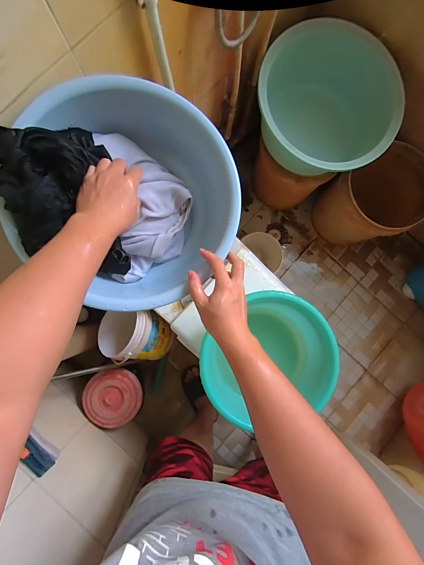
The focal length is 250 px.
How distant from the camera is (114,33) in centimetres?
41.8

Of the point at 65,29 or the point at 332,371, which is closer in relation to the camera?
the point at 65,29

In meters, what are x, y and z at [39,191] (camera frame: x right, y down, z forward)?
(-0.220, -0.116, 0.327)

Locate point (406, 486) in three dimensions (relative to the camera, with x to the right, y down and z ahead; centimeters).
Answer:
(60.7, 63.7, 79.1)

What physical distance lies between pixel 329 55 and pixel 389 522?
1155 mm

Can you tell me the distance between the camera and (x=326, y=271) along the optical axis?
125.3cm

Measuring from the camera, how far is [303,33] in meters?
0.804

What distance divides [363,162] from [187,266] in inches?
26.02

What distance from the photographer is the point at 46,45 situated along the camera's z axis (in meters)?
0.349

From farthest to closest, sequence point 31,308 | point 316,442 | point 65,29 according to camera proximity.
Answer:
point 65,29 > point 316,442 > point 31,308

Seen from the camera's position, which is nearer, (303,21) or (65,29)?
(65,29)

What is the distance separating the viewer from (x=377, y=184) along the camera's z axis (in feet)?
3.786

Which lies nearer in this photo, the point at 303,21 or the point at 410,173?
the point at 303,21

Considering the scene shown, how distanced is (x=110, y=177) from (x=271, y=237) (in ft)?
2.720

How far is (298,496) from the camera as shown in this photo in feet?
0.879

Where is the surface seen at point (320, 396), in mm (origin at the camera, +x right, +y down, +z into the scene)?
(295, 312, 692)

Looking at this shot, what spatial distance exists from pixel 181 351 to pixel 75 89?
1.015 meters

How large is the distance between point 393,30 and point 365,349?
1187mm

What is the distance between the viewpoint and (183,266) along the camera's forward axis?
1.717 feet

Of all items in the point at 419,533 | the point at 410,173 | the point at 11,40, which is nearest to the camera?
the point at 11,40

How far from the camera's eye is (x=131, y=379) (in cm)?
94.5

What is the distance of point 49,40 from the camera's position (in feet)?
1.149

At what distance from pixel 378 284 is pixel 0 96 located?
1.487 metres
